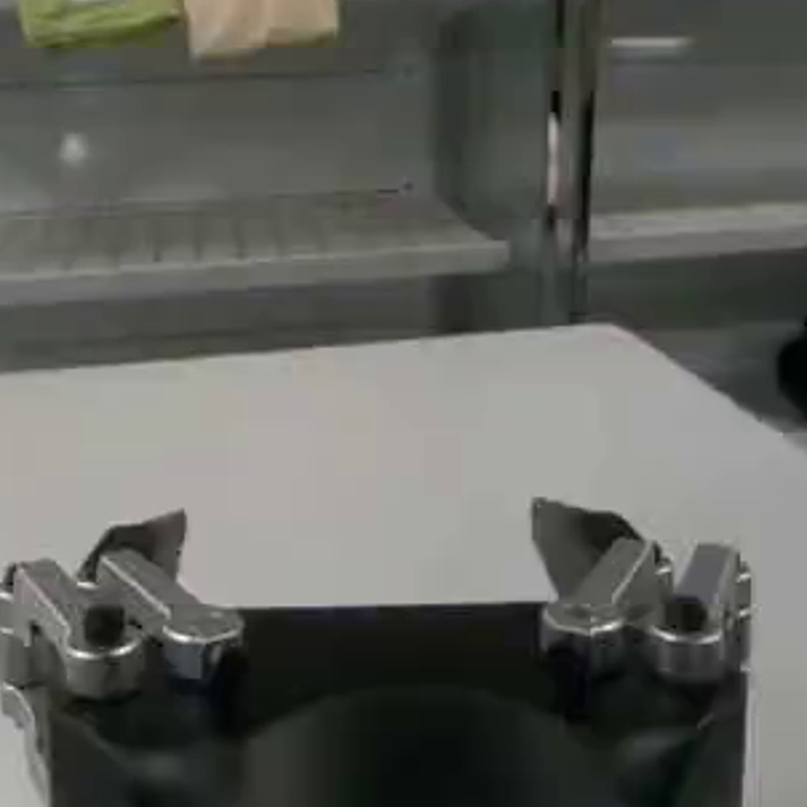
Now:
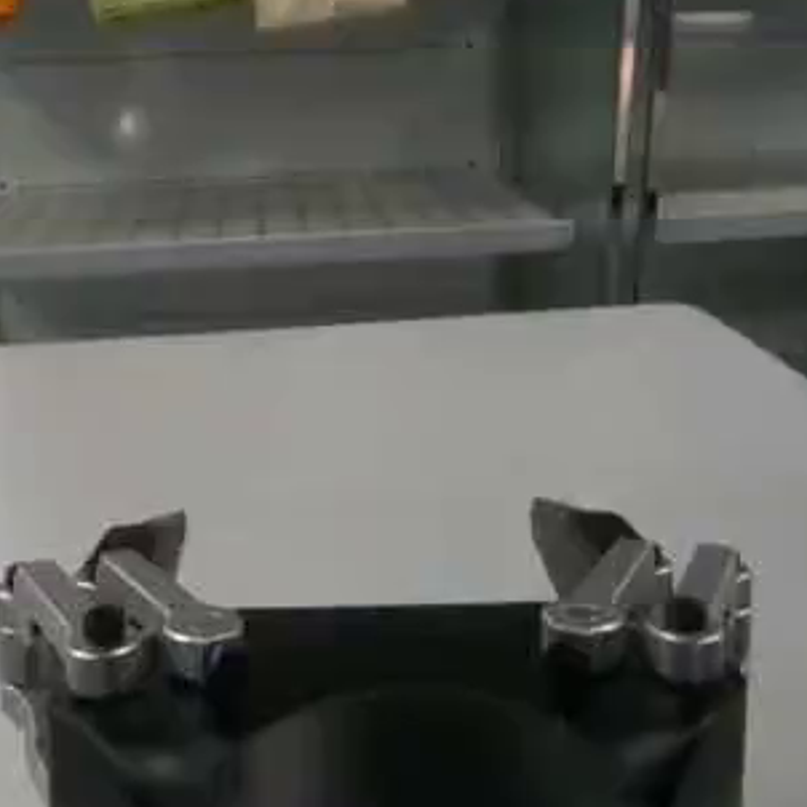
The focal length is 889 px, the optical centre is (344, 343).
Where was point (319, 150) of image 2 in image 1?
[258, 176]
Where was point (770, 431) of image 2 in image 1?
[694, 450]
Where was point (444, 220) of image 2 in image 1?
[383, 244]
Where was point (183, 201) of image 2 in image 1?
[120, 229]
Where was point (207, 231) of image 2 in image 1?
[144, 258]
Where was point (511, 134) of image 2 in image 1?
[448, 158]
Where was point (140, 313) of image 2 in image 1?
[79, 342]
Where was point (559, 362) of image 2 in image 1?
[490, 385]
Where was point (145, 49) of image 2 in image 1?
[80, 76]
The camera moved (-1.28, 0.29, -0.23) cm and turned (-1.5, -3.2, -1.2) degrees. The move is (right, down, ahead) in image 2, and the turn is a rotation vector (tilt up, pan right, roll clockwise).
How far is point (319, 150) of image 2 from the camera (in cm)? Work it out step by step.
Match in image 1: (258, 176)
Lens distortion: small
Without the rotation = (258, 176) rotated by (1.5, 3.2, 1.2) degrees = (311, 151)
Parallax in x = 311 - 319 = -8 px, too small to triangulate
Estimated depth: about 151.9 cm
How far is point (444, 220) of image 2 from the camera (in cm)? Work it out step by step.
Match in image 1: (383, 244)
Lens distortion: small
Without the rotation = (383, 244) rotated by (1.5, 3.2, 1.2) degrees = (435, 221)
Parallax in x = 435 - 444 = -9 px, too small to triangulate
Estimated depth: about 124.1 cm
